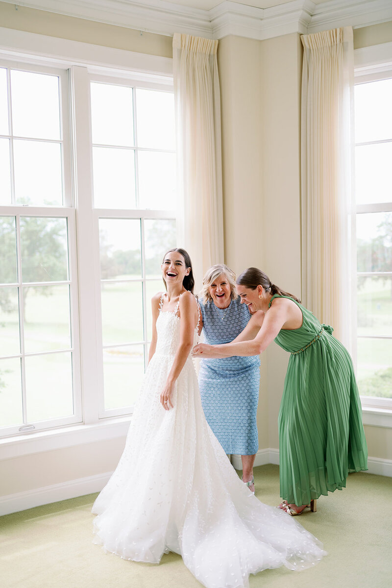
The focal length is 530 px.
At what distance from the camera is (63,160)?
11.4ft

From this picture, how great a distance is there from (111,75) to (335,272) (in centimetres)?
207

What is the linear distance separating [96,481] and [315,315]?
75.7 inches

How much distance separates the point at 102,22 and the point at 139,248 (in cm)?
150

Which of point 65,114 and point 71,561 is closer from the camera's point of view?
point 71,561

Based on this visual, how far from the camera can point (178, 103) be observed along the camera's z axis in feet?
12.1

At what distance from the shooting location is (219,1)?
3623 millimetres

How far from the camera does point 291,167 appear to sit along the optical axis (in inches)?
152

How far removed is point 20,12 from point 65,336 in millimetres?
2020

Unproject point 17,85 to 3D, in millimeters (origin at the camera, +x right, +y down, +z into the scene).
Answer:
(-1117, -1308, 3303)

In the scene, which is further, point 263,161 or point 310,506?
point 263,161

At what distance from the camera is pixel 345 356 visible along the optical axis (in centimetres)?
313

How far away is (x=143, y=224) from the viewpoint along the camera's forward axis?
3764 millimetres

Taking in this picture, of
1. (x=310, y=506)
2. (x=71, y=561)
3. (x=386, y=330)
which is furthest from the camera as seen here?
(x=386, y=330)

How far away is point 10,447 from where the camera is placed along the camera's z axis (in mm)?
3203

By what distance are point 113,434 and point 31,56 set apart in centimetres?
249

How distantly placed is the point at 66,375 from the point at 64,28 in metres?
2.23

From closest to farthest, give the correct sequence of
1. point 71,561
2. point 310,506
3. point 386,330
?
point 71,561
point 310,506
point 386,330

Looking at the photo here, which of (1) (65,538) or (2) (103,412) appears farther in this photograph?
(2) (103,412)

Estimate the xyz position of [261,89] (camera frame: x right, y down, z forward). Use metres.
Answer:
(0.49, -1.53, 3.94)

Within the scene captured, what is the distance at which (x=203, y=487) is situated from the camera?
271 cm

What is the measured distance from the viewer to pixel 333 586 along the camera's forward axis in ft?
7.65

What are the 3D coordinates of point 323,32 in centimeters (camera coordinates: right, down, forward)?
(90, -184, 369)
